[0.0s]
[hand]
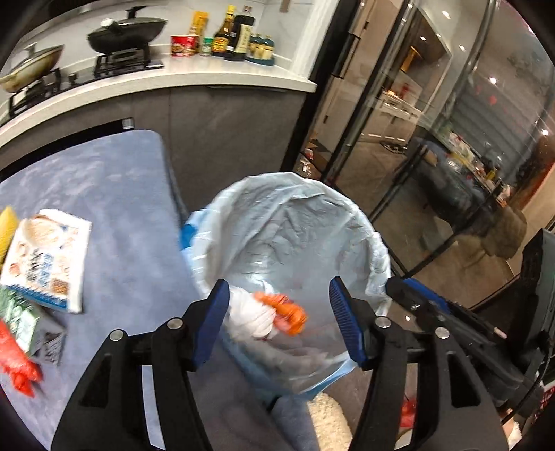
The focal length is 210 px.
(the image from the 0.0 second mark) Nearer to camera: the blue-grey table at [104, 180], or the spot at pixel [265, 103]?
The blue-grey table at [104, 180]

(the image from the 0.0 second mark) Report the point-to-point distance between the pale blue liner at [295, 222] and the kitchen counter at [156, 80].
0.525 m

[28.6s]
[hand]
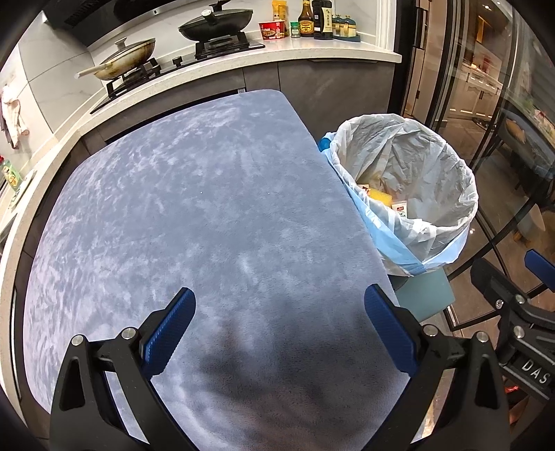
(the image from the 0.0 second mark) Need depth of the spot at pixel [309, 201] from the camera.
0.324 m

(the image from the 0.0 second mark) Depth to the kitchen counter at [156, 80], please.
0.405 m

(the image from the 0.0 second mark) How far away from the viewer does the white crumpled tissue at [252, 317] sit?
0.332 m

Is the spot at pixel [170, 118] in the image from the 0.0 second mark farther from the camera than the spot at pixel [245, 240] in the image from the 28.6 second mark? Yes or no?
Yes

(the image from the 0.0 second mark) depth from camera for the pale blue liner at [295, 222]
0.363 m

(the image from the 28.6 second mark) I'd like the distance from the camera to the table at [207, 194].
0.255 m

